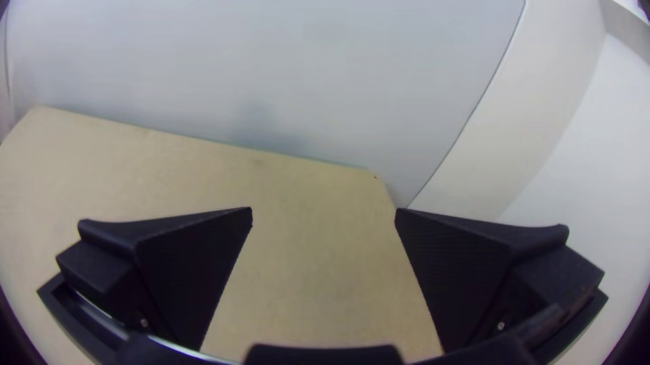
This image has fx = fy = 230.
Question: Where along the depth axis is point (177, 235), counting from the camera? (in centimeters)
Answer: I'd estimate 5.3cm.

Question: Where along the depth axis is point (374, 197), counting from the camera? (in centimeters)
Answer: I'd estimate 53.2cm.

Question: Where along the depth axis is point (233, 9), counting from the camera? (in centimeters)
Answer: I'd estimate 36.7cm.

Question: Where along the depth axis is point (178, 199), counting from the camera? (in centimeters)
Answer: I'd estimate 34.8cm.

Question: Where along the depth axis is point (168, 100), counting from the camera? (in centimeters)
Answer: I'd estimate 45.3cm.

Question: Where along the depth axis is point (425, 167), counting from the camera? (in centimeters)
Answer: I'd estimate 75.0cm.

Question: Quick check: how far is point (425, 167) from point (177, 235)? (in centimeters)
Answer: roughly 79.7cm

